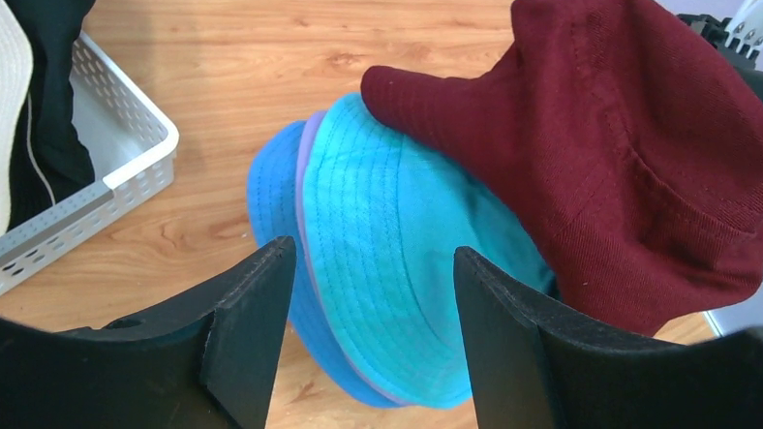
If the white lattice basket near (128, 134) were slid straight up to the top edge of the photo, would it still be in the left half? Answer: Yes
If you stood opposite the camera facing the lens, which side is the white lattice basket near (128, 134) on, right or left? Answer: Right
